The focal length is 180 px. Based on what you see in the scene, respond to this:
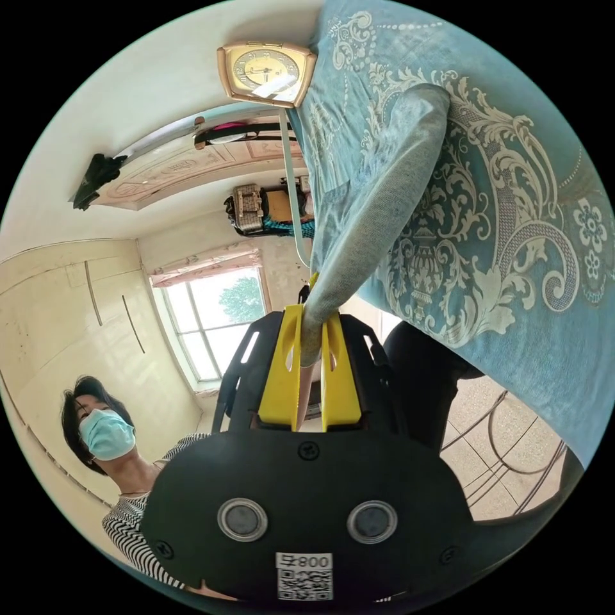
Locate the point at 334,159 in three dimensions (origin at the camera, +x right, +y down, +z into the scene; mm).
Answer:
(84, -531, 484)

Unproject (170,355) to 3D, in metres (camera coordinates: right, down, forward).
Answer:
(-3.324, 1.021, 3.435)

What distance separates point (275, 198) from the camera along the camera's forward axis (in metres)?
2.238

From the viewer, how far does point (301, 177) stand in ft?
6.742

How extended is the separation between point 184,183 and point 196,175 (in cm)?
20.5

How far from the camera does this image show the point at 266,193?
85.65 inches

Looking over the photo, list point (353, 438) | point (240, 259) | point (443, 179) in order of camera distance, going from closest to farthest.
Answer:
point (353, 438), point (443, 179), point (240, 259)

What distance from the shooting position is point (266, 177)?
73.45 inches

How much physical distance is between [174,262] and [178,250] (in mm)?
261

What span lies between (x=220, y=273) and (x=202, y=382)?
3.132 meters

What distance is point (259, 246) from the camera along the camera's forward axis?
10.352 ft

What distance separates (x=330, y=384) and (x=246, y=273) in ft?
12.006

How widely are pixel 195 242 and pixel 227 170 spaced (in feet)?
5.722

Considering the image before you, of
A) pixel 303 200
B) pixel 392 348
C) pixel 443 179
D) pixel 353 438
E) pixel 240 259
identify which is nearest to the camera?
pixel 353 438

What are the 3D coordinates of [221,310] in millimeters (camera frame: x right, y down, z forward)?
(-1944, -54, 3636)

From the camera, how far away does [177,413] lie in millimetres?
3093

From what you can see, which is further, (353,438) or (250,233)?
(250,233)

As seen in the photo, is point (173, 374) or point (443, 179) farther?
point (173, 374)

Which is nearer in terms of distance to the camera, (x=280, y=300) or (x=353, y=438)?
(x=353, y=438)

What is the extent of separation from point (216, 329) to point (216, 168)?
3.261m

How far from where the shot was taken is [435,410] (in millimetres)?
251

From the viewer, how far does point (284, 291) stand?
11.765ft

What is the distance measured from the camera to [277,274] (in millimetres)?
3432
